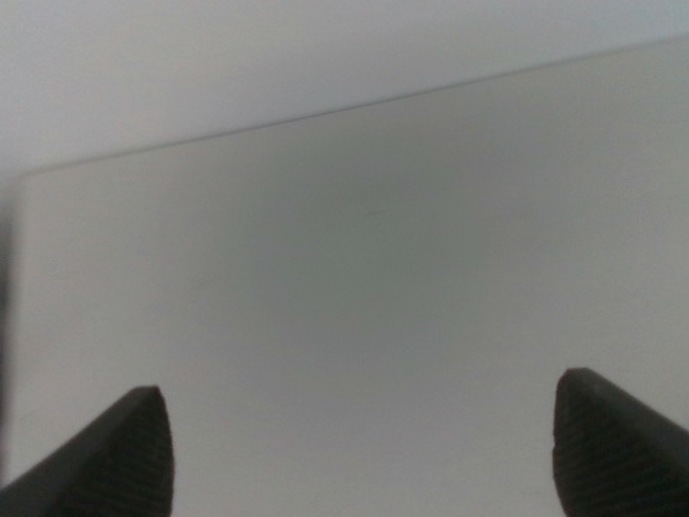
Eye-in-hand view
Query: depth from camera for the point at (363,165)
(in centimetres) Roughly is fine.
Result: approximately 54 centimetres
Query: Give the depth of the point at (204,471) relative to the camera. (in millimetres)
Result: approximately 421 millimetres
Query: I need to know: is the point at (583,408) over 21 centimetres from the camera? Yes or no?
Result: no
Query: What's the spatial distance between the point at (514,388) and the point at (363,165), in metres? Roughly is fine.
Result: approximately 0.22 metres
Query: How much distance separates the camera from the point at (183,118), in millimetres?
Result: approximately 555 millimetres
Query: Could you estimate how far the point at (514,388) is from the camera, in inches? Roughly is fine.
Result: approximately 17 inches
